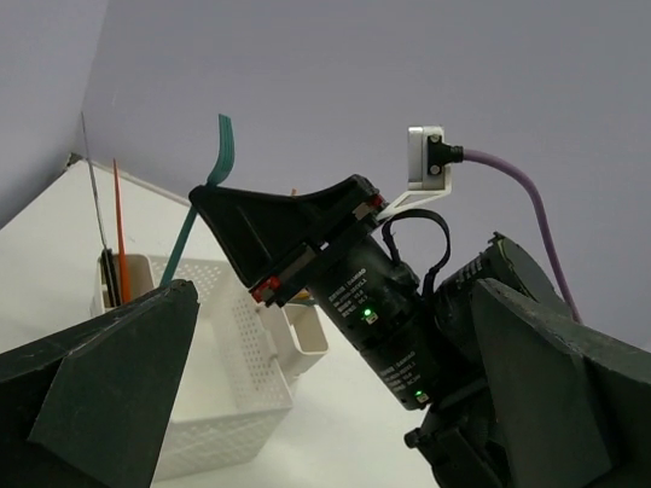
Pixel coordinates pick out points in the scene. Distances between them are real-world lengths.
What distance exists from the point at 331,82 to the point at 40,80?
0.365 meters

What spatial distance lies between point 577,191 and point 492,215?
0.147m

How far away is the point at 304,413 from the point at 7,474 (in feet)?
1.757

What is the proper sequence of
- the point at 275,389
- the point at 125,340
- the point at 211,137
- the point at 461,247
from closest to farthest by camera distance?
the point at 125,340
the point at 275,389
the point at 211,137
the point at 461,247

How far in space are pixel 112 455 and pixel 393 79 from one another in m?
0.658

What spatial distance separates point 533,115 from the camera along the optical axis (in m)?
0.698

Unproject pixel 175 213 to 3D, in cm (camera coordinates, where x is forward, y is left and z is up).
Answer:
(75.6, 23.5, 4.9)

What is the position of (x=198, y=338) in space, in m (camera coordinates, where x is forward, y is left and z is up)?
(0.584, 0.153, -0.115)

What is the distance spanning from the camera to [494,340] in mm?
123

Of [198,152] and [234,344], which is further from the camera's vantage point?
[198,152]

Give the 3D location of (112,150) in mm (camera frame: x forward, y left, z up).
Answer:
(762, 337, 149)

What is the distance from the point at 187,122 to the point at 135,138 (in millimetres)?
90

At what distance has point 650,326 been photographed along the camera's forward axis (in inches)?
37.52

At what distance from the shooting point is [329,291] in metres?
0.291

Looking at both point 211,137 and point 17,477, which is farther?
point 211,137

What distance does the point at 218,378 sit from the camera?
55.5 cm

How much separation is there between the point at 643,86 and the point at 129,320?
796 mm

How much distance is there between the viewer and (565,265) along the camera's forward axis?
865 millimetres

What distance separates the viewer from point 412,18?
0.626 metres

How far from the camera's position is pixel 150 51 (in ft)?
2.198

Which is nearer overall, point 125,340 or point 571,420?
point 571,420

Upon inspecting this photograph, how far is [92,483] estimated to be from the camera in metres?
0.092

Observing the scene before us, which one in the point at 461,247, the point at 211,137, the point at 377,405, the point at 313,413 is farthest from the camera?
the point at 461,247
